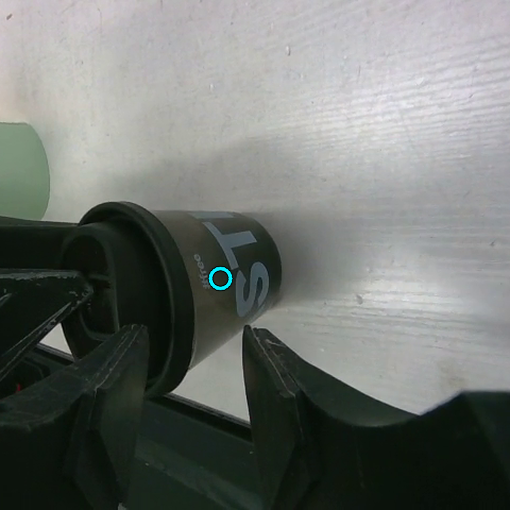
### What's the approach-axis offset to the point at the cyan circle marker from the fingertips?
0.026 m

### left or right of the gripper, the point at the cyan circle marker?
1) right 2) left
1

